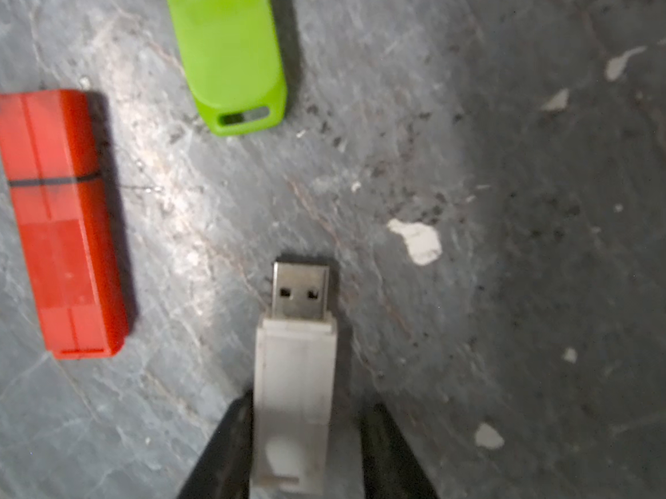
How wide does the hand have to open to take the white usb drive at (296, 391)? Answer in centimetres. approx. 1.8 centimetres
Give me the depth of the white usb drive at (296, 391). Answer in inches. approx. 3.4 inches
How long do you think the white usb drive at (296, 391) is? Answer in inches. approx. 2.0 inches
